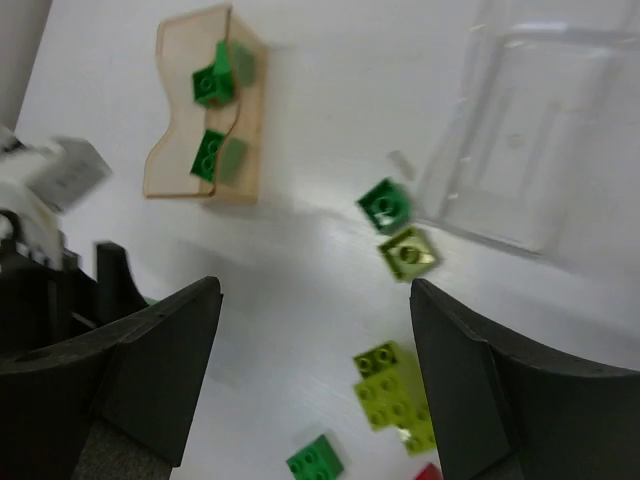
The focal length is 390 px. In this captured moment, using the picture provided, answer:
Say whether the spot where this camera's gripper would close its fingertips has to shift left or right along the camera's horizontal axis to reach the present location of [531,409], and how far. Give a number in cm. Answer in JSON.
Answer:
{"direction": "right", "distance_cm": 3.7}

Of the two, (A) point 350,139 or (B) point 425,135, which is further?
(A) point 350,139

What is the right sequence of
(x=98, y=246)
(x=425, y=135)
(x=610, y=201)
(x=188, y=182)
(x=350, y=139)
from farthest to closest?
(x=188, y=182), (x=350, y=139), (x=425, y=135), (x=610, y=201), (x=98, y=246)

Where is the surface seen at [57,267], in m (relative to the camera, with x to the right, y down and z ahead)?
(-0.159, 0.018, 0.227)

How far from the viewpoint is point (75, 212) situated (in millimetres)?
472

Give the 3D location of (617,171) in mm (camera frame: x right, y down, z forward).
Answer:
(189, -43, 254)

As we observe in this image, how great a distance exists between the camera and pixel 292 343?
339mm

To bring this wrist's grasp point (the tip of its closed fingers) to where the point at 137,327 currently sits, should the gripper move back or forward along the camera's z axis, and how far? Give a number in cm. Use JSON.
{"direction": "back", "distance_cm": 5.5}

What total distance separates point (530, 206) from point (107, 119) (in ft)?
1.517

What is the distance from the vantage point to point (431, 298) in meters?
0.120

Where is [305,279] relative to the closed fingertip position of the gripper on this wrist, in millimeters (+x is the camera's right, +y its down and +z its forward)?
(-14, 17, 190)

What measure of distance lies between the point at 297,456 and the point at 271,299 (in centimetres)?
12.8

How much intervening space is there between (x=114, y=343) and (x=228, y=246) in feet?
0.974

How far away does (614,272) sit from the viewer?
0.250 m

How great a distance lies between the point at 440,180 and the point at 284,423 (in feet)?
0.791

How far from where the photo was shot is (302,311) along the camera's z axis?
33.8 cm

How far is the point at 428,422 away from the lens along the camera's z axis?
0.268 metres

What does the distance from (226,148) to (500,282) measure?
9.14 inches

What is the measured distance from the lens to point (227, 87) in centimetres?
37.0

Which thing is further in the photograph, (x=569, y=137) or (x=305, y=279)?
(x=305, y=279)

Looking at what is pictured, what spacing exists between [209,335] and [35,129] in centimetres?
54.8

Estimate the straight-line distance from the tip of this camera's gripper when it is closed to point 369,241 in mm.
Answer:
175

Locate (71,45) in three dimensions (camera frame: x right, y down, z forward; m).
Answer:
(-0.334, -0.248, 0.503)

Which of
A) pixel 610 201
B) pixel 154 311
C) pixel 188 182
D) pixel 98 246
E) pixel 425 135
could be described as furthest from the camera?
pixel 188 182

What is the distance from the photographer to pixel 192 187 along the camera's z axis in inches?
15.67

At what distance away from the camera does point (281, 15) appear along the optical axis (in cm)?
37.3
